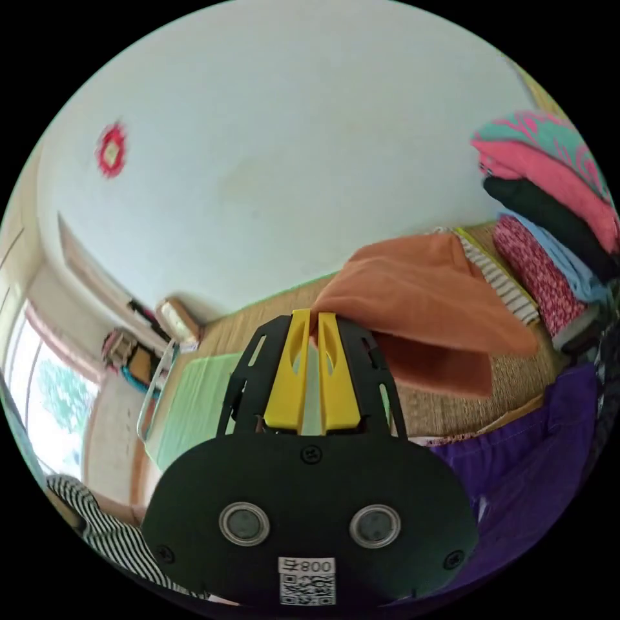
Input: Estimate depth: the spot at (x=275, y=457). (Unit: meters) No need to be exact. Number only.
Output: 0.04
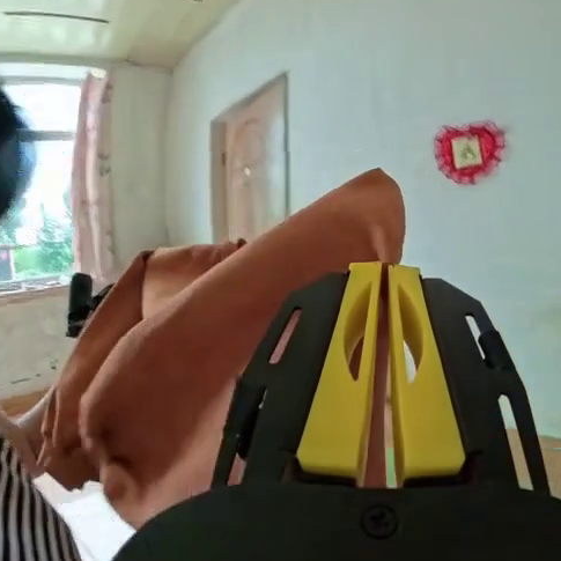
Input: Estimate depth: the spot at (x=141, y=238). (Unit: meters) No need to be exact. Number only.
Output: 3.17
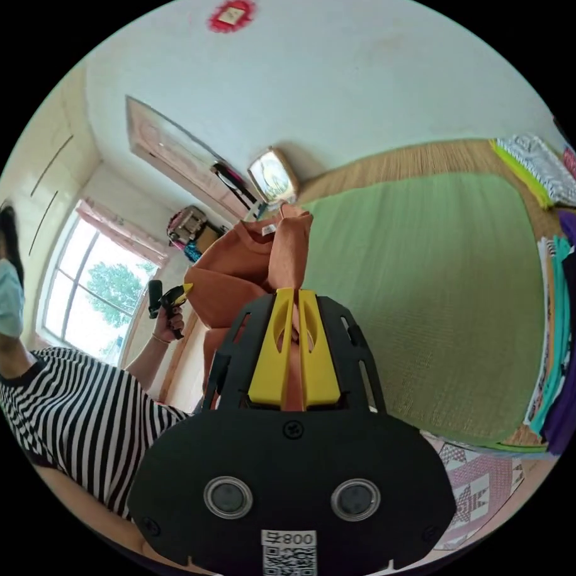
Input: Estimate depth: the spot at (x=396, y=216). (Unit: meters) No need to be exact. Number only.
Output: 0.46
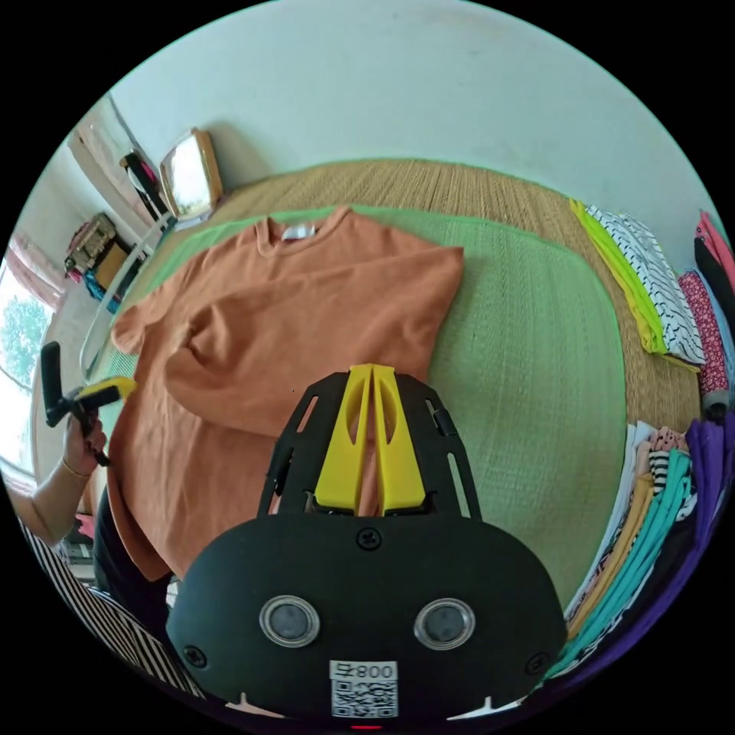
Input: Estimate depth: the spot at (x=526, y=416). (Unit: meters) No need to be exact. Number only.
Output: 0.19
